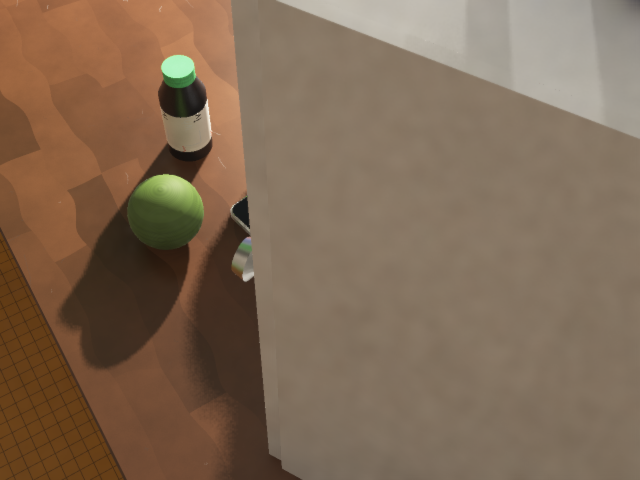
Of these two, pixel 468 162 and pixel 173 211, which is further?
pixel 173 211

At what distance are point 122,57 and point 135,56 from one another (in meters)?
0.01

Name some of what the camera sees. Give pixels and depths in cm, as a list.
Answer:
- bottle (184, 110): 79.5 cm

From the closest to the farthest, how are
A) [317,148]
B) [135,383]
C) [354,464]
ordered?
[317,148] < [354,464] < [135,383]

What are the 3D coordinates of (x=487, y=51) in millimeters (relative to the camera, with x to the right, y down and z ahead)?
(54, -61, 273)

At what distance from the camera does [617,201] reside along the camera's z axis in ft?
0.91

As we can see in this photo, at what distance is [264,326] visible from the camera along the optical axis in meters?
0.50

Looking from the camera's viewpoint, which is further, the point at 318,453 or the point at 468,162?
the point at 318,453

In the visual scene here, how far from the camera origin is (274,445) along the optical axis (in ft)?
2.16

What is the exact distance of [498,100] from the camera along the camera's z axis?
26.9 centimetres

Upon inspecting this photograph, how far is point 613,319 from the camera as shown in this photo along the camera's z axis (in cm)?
32.3

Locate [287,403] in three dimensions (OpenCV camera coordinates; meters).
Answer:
(-0.022, 0.109, 0.562)

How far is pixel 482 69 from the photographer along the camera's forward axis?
0.27 m

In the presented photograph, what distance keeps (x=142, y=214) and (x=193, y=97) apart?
5.00 inches

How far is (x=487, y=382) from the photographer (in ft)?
1.34

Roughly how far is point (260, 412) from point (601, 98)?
1.640ft

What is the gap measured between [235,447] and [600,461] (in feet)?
1.15

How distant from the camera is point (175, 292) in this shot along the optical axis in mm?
768
